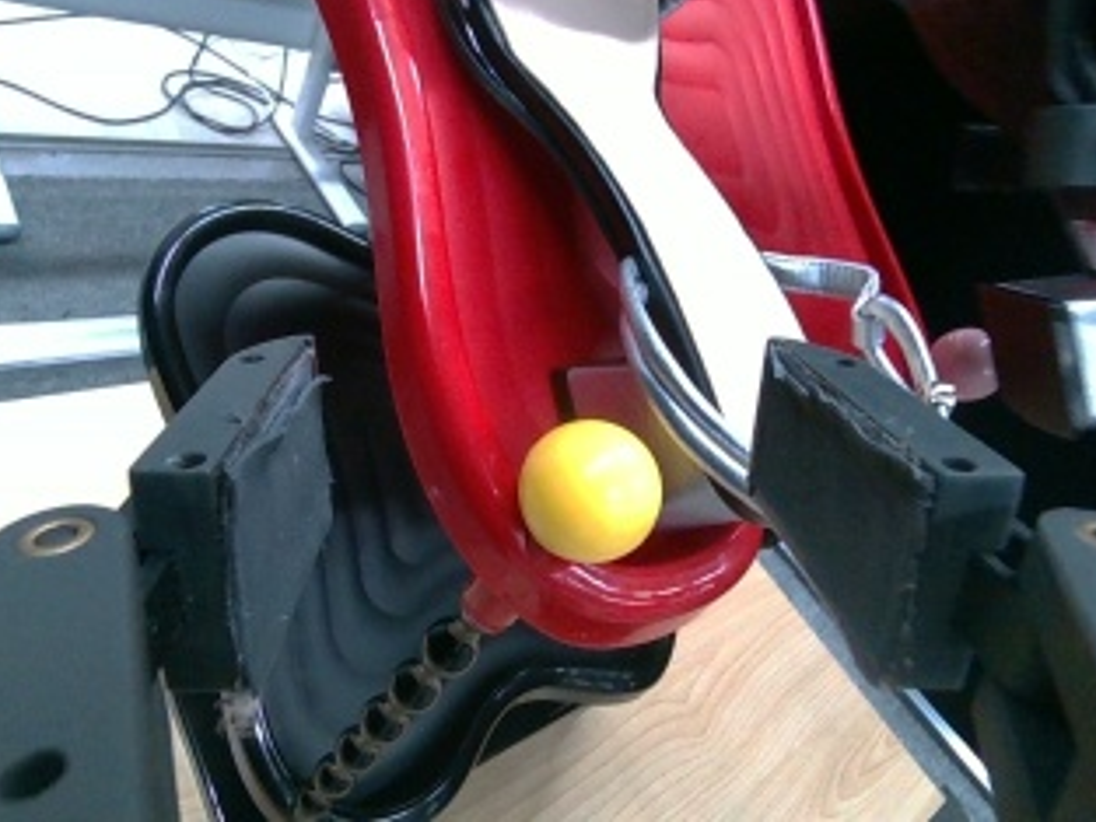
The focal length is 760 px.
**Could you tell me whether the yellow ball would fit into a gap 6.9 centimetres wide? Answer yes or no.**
Yes.

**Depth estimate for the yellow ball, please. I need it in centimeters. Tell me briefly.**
It's about 15.8 centimetres away.

